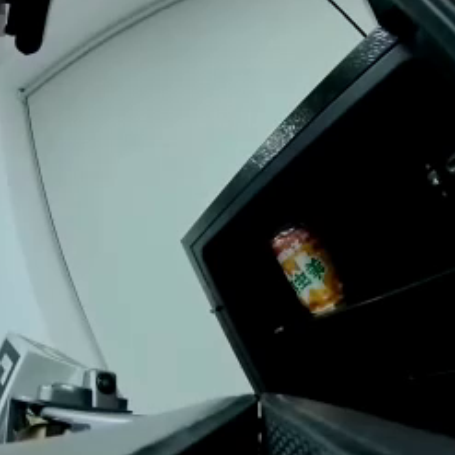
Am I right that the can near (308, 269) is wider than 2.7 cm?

Yes.

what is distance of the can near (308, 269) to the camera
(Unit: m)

Roughly 0.322 m.

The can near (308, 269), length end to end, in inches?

Roughly 4.3 in.

